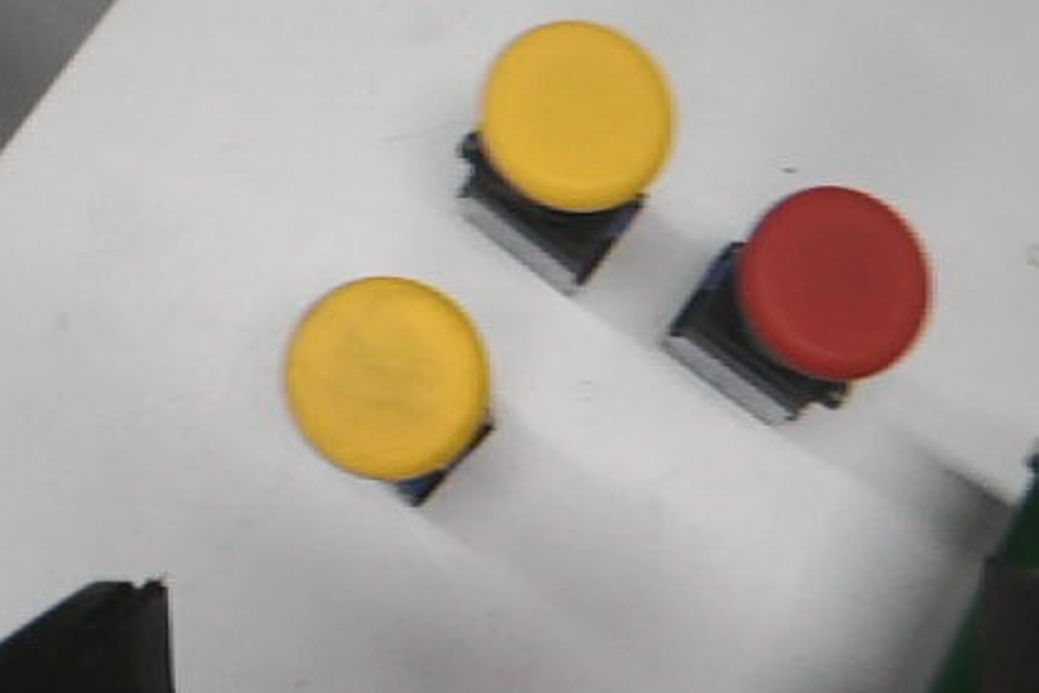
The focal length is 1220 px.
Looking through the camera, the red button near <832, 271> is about 9.4 inches away.
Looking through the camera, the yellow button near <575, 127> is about 9.3 inches away.
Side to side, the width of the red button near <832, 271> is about 1.4 inches.
